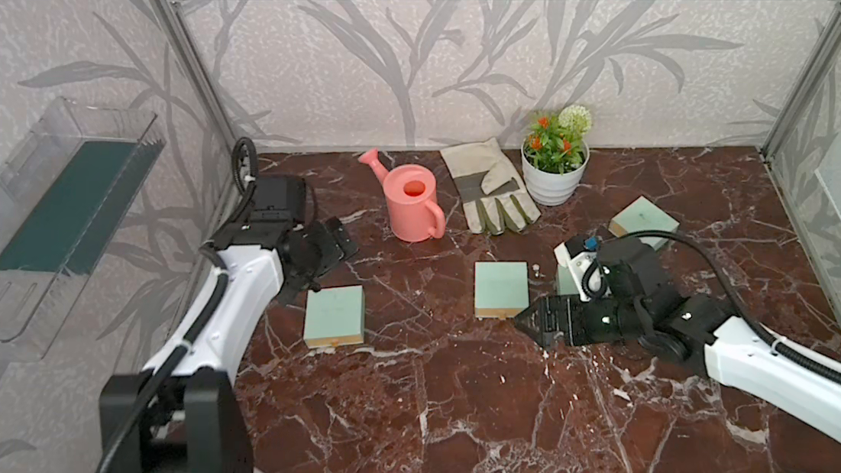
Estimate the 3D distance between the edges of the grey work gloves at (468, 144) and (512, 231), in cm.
23.9
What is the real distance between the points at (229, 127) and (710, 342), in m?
1.037
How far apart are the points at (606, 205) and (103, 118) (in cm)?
89.6
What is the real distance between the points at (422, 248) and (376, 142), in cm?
31.7
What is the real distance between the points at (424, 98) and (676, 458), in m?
0.798
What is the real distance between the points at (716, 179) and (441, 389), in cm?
71.9
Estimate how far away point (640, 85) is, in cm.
115.4
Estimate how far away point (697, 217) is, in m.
1.124
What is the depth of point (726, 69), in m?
1.127
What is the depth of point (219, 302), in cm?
52.6
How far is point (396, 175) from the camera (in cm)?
103.1
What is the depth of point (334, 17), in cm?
102.7
